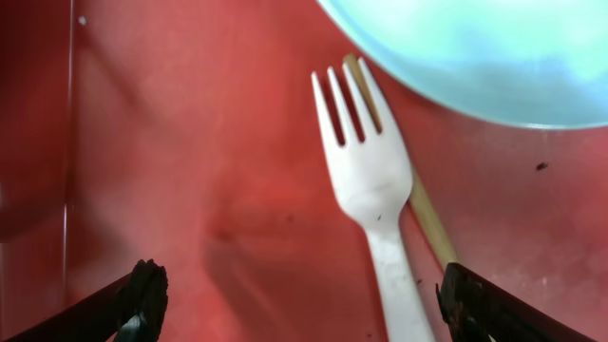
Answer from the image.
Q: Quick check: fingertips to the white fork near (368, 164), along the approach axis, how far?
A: 3 centimeters
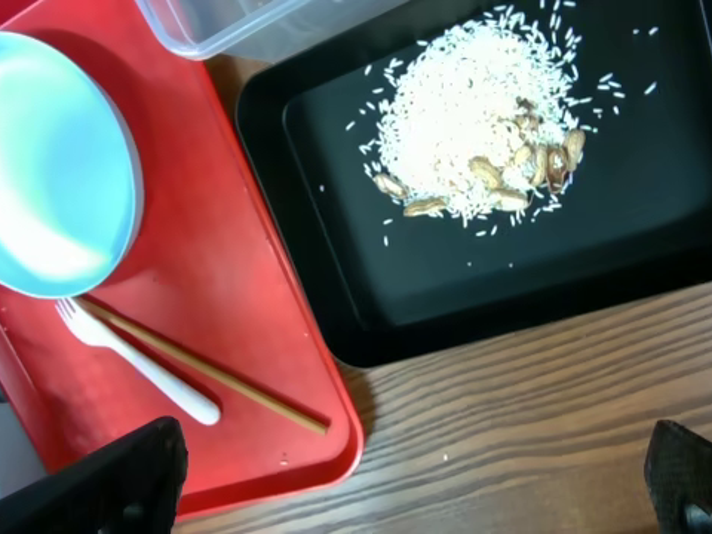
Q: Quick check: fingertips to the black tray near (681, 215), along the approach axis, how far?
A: 19 centimeters
